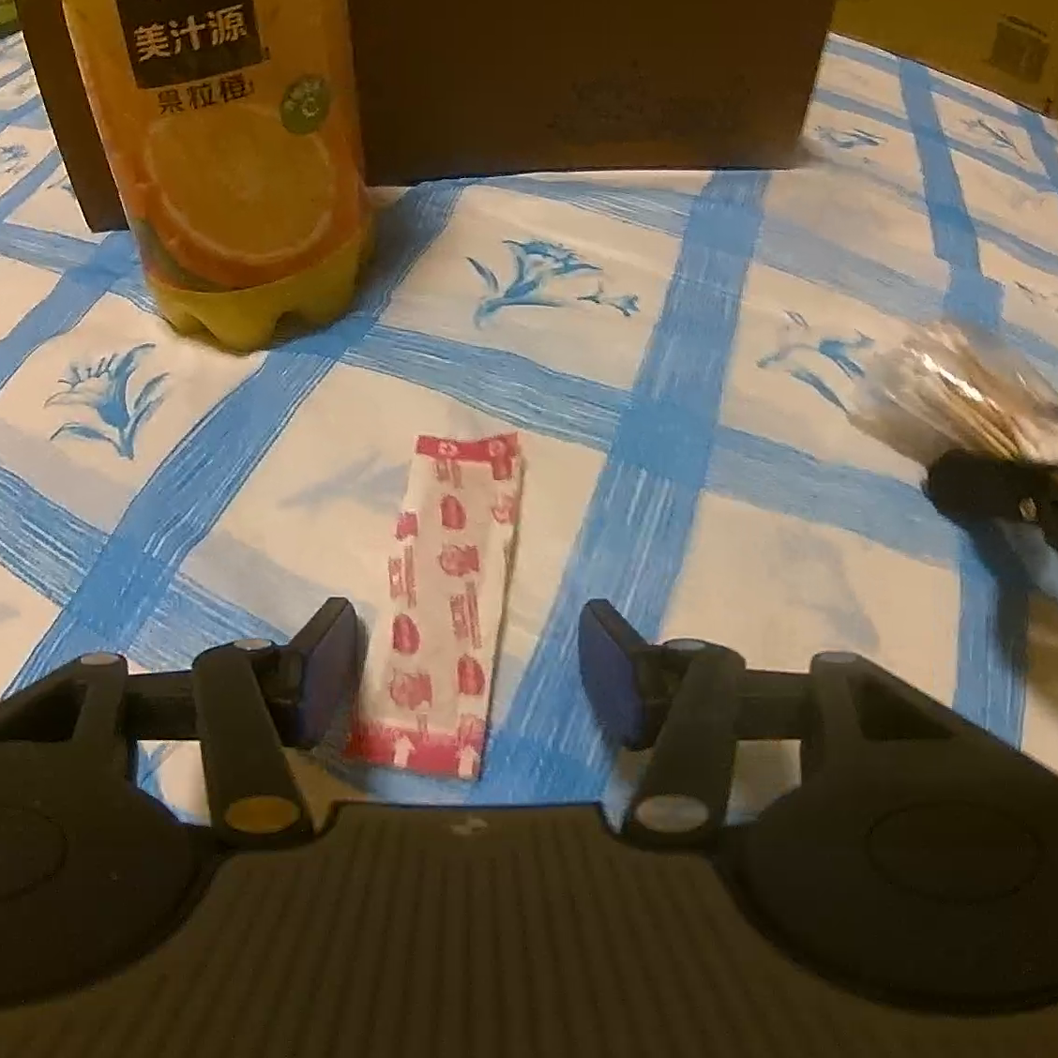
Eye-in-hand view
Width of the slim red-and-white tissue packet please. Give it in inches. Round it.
1
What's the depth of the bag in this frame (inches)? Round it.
7
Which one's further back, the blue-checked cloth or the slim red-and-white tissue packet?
blue-checked cloth
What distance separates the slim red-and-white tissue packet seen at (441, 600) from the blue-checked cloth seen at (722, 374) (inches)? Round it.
5
